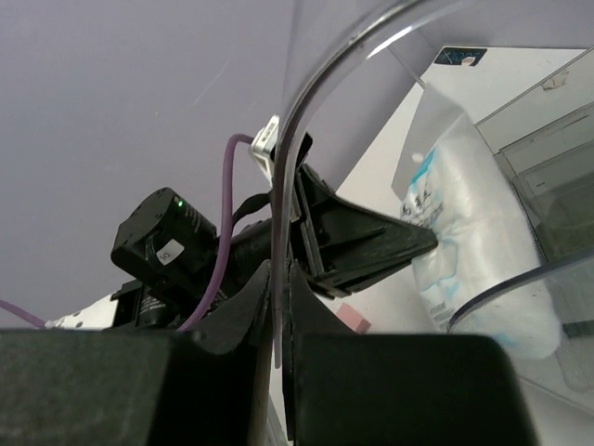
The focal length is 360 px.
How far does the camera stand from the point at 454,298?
0.218m

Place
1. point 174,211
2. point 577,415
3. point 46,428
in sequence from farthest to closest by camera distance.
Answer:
point 577,415
point 174,211
point 46,428

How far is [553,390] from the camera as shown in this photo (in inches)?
13.74

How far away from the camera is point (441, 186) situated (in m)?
0.241

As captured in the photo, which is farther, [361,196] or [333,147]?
[333,147]

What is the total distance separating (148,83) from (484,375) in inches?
25.89

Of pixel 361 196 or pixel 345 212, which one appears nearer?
pixel 345 212

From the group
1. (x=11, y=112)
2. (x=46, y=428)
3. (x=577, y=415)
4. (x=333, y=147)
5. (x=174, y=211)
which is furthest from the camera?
(x=333, y=147)

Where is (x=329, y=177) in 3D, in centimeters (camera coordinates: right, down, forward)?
(7.0, -10.9, 78.6)

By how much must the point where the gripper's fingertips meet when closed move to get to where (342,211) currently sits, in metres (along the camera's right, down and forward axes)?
(0.041, -0.029, 0.126)

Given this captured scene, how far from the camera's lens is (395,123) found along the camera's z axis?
0.706 m

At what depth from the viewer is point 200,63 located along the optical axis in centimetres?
60.0

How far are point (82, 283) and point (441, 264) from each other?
67.1cm

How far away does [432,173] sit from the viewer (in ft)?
0.823

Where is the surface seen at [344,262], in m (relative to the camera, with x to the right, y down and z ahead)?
(0.034, 0.024, 0.261)

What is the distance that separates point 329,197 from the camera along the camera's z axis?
279 millimetres

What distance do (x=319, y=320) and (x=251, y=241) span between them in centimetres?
20.8

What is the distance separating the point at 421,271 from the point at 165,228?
182mm

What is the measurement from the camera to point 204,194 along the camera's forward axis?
2.284 ft

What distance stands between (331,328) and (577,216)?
0.407m

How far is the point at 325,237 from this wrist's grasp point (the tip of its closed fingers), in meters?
0.125

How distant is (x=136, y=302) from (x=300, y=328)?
0.293m

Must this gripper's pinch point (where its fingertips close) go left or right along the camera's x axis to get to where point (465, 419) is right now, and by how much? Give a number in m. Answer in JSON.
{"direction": "right", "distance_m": 0.020}

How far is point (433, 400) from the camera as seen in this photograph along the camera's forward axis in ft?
0.100

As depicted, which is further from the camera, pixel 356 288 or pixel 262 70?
pixel 262 70

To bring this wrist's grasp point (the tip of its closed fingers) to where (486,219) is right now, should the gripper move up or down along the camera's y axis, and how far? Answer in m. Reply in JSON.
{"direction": "up", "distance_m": 0.022}

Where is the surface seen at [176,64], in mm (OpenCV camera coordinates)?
(-196, -267, 588)
